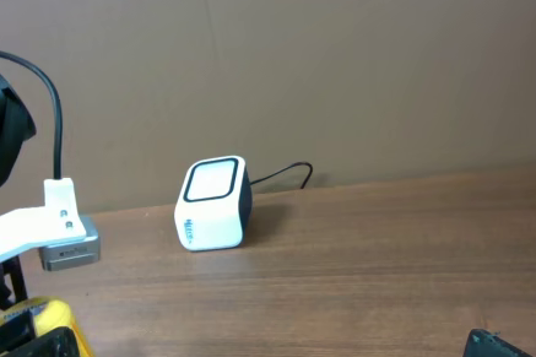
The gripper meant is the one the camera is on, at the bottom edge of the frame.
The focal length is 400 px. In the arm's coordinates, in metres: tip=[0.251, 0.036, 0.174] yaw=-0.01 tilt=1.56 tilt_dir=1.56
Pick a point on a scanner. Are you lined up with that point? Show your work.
Scanner: pixel (214, 203)
Spot straight below the gripper: below the picture
Gap right in the picture ≈ -0.105 m
Gap up in the picture ≈ 0.395 m
Picture right, in the arm's axes = (cos(yaw), sin(yaw)) = (cos(-0.01), sin(-0.01)) = (1.000, -0.010)
Picture up, in the arm's axes = (-sin(yaw), cos(yaw)) = (0.010, 1.000)
Move = gap right * picture right + gap up * picture up = -0.105 * (1.000, -0.010) + 0.395 * (0.010, 1.000) = (-0.101, 0.396) m
New position = tip + move = (0.251, 0.036) + (-0.101, 0.396) = (0.150, 0.432) m
Distance to move = sqrt((-0.101)^2 + 0.396^2) = 0.409 m
Lined up (within 0.02 m)? 0.409 >= 0.02, so no
